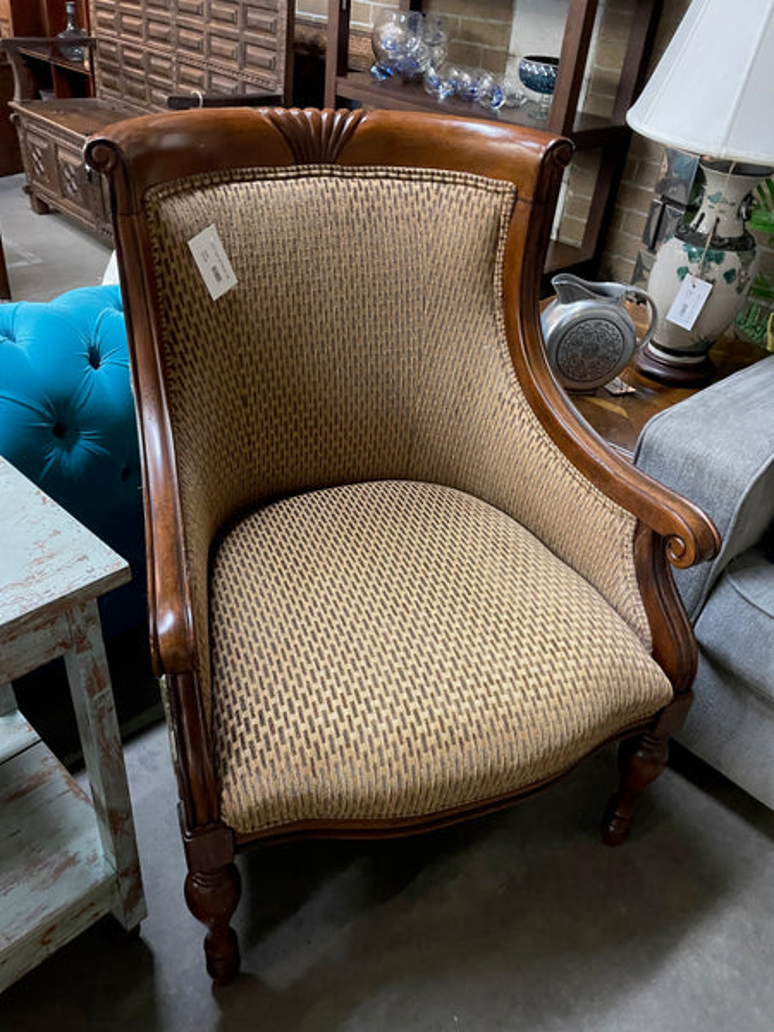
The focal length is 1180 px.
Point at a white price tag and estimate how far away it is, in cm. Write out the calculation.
Position in the image: (212, 262)
Edge pixels: (202, 231), (222, 294)
Span in pixels = sqrt((222 - 202)^2 + (294 - 231)^2) = 66 px
Actual span ≈ 8.3 cm
Depth = focal length * actual span / span in pixels = 1180 * 8.3 / 66 = 148.4 cm
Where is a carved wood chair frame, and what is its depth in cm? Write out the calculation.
Position in the image: (547, 399)
Edge pixels: (327, 110), (417, 826)
Span in pixels = sqrt((417 - 327)^2 + (826 - 110)^2) = 722 px
Actual span ≈ 90.3 cm
Depth = focal length * actual span / span in pixels = 1180 * 90.3 / 722 = 147.6 cm
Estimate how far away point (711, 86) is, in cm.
161.8
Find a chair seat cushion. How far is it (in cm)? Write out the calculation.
Position in the image: (406, 661)
Edge pixels: (214, 661), (651, 657)
Span in pixels = sqrt((651 - 214)^2 + (661 - 657)^2) = 437 px
Actual span ≈ 52.2 cm
Depth = focal length * actual span / span in pixels = 1180 * 52.2 / 437 = 141.0 cm
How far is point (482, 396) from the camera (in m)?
1.648
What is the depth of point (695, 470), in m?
1.595
